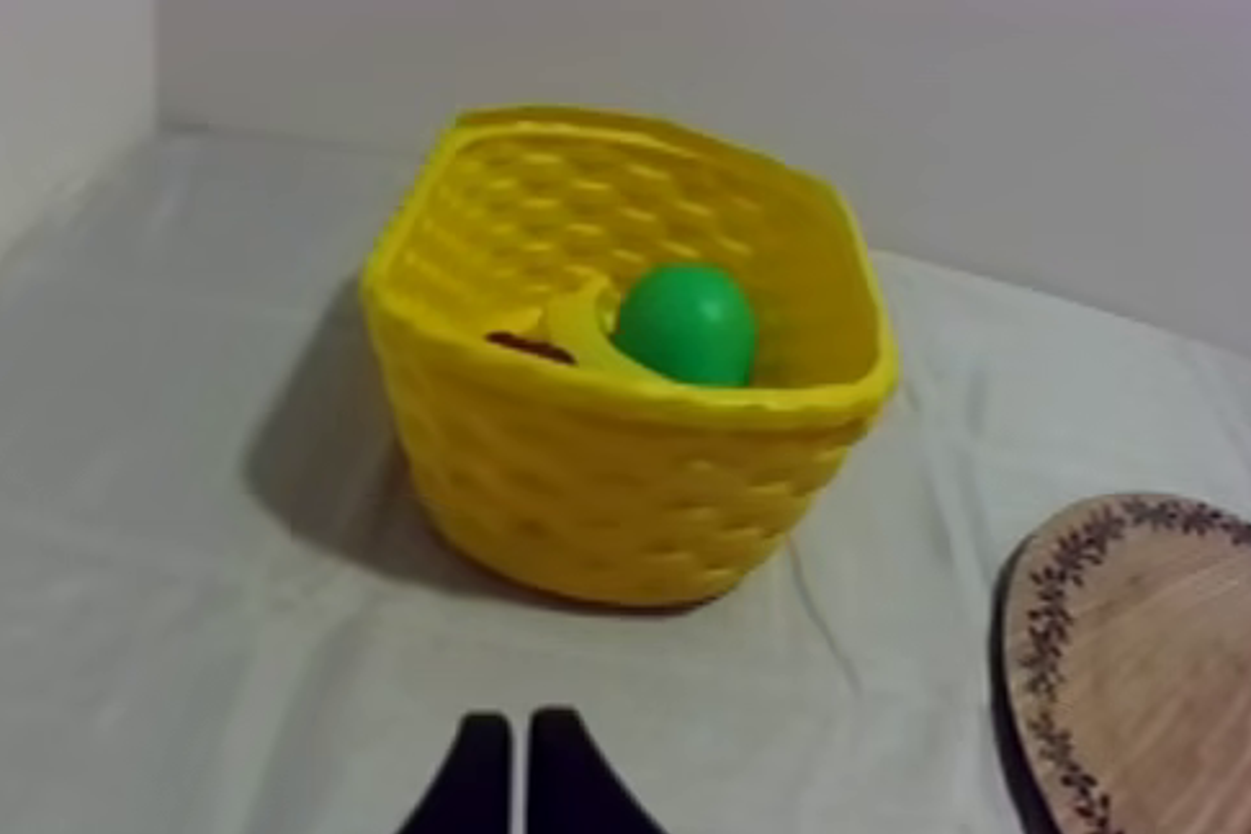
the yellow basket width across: 18.4 cm
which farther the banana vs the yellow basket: The banana
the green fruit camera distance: 43.9 cm
